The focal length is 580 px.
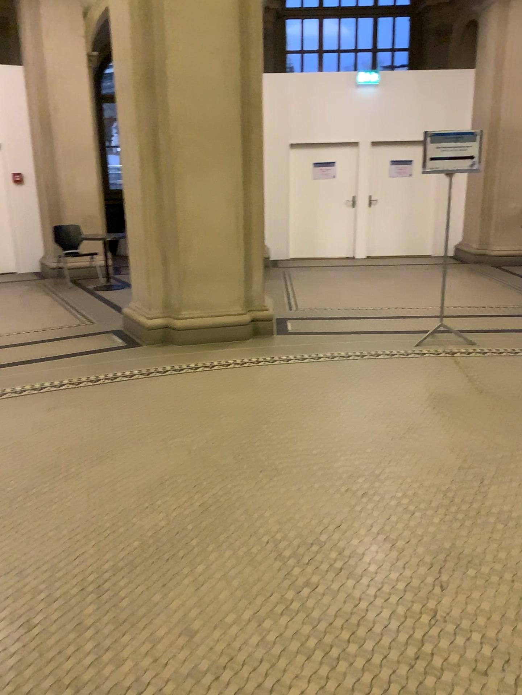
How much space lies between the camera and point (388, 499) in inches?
101

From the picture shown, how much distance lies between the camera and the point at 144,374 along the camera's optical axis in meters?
4.28

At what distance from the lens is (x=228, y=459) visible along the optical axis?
9.80 feet

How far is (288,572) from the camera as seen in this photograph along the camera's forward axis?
82.9 inches

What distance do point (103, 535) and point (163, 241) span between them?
10.1ft

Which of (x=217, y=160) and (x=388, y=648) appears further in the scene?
(x=217, y=160)

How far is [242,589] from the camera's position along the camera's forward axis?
2.02m

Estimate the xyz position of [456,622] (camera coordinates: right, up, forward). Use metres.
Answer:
(0.63, -0.91, 1.85)

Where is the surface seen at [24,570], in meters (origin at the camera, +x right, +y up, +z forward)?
(-0.87, -0.85, 2.14)

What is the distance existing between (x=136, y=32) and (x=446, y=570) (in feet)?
14.5

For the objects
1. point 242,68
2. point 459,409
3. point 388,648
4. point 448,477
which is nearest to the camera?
point 388,648

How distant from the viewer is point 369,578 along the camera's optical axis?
6.78ft

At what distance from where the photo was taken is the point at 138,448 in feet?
10.2

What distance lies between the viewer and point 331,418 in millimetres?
3467

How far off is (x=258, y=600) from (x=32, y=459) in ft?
5.20

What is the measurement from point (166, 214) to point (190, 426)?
221 cm

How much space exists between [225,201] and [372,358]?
1841 millimetres

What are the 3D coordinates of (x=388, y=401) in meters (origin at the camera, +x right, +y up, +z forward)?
(0.83, -0.40, 3.70)

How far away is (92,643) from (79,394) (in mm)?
2332

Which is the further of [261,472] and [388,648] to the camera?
[261,472]

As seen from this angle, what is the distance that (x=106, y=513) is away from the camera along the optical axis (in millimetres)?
2494

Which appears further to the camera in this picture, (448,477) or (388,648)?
(448,477)

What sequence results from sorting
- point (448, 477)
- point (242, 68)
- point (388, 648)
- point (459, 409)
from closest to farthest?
1. point (388, 648)
2. point (448, 477)
3. point (459, 409)
4. point (242, 68)
